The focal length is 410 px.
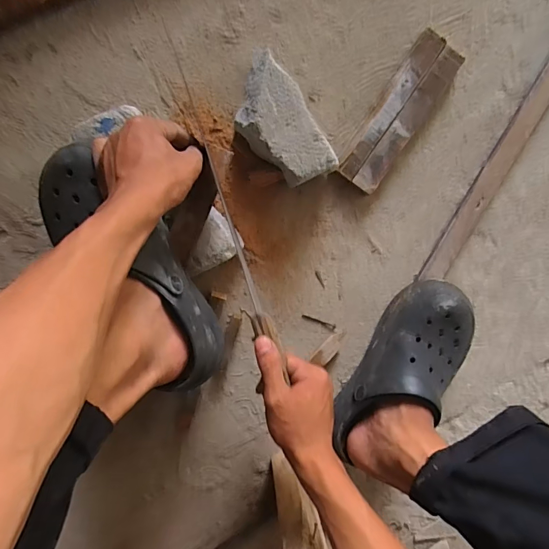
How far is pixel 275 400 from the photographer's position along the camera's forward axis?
1.252 ft

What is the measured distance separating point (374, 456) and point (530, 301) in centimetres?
32.2

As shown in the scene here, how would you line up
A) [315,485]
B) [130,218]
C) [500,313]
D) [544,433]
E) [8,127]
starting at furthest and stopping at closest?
[500,313]
[8,127]
[544,433]
[315,485]
[130,218]

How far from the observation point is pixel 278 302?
1.833 ft

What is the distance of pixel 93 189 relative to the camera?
1.313ft

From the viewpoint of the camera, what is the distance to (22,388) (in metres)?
0.194

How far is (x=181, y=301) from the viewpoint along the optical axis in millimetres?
398

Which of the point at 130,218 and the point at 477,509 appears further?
the point at 477,509

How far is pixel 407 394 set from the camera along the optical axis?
487 millimetres

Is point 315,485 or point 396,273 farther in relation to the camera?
point 396,273

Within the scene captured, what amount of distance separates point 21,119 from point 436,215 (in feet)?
1.802

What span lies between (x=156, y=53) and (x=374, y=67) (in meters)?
0.275

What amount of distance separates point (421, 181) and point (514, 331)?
260 millimetres

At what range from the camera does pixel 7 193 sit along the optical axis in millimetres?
511

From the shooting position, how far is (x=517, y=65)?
0.535 meters

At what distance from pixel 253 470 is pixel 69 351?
45.7cm

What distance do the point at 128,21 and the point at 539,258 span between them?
2.058 ft

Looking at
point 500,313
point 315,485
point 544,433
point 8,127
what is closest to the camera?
point 315,485

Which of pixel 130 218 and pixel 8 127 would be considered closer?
pixel 130 218

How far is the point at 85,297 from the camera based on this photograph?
0.792 feet

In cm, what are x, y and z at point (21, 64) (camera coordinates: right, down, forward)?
(-30.8, -25.5, 49.5)

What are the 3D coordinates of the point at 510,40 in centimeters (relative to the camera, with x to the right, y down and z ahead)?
(30.7, -30.4, 53.0)

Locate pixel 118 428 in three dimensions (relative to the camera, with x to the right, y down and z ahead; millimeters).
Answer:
(-215, 211, 560)
